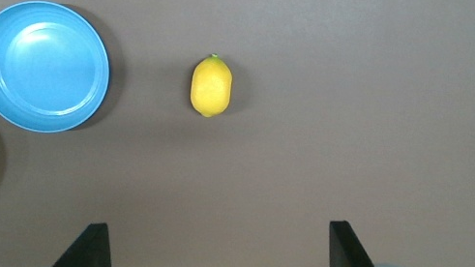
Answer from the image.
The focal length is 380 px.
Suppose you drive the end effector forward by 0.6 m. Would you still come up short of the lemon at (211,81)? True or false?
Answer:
false
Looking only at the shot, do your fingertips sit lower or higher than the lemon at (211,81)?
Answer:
The fingertips are lower in the shot.
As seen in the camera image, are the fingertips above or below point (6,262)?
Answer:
The fingertips appear above point (6,262) in the camera image.
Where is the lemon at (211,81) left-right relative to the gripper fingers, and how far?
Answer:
Relative to the jaws, the side-to-side position of the lemon at (211,81) is 3.3 cm to the left.
